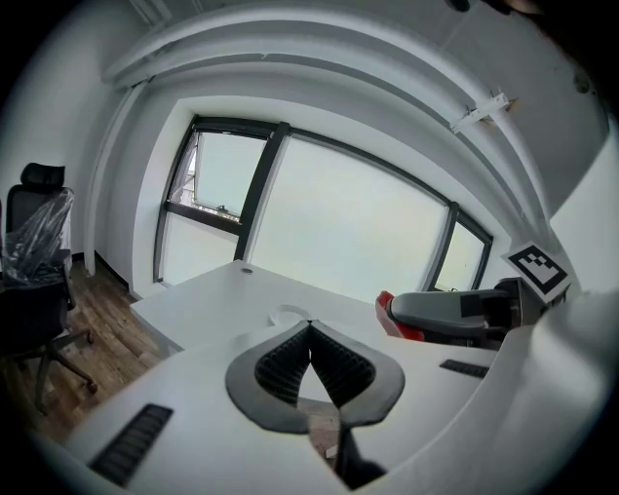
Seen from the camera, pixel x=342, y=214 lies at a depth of 107.8 centimetres.
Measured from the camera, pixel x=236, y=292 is 46.1 centimetres away.
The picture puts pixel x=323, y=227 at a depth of 108.9 centimetres.
